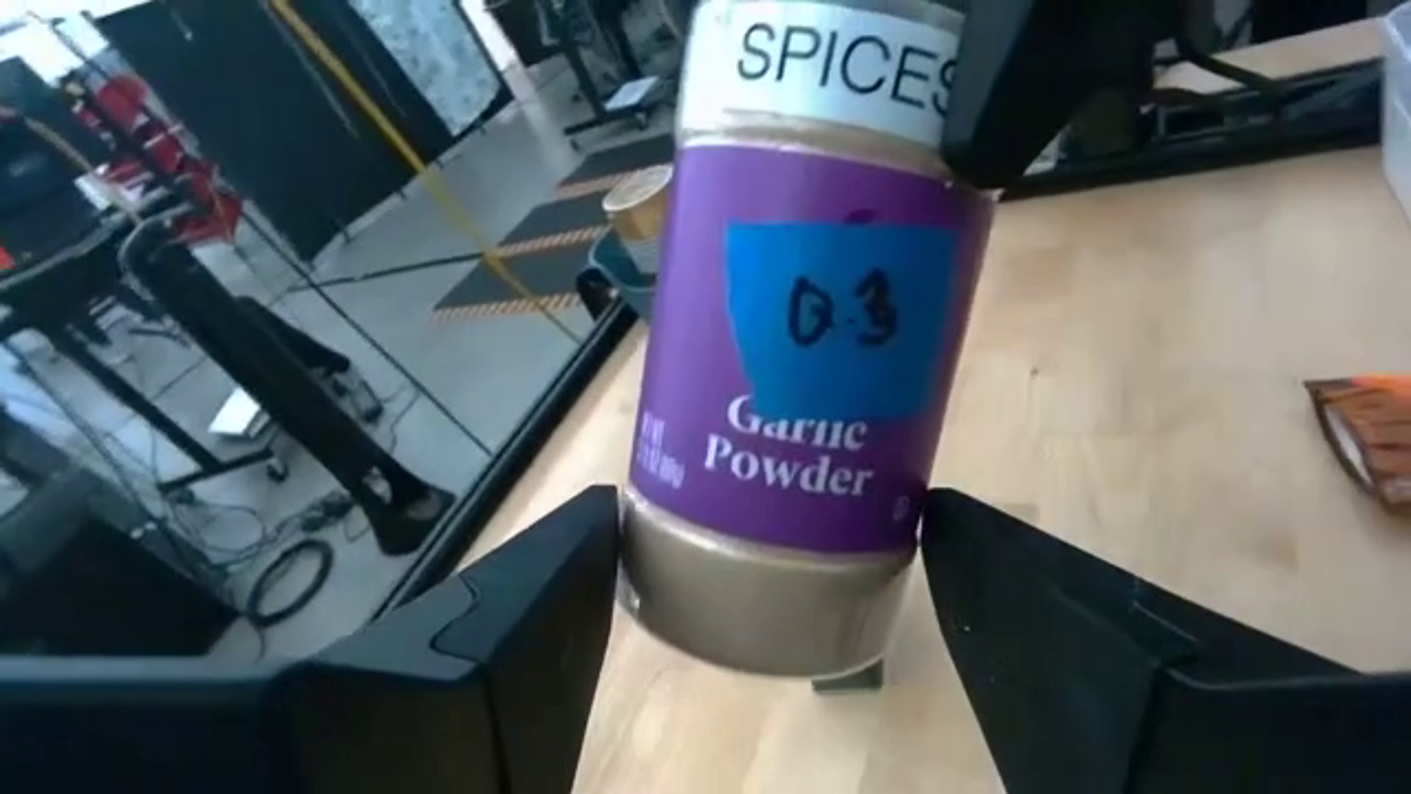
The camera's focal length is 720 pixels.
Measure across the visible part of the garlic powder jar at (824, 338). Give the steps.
True size ≈ 4.2 cm
Endpoints: (651, 313), (958, 358)
Size in the image = √((958 − 651)² + (358 − 313)²) = 310 px
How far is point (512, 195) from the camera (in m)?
4.059
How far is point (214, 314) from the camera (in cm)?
158.8
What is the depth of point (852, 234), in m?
0.083
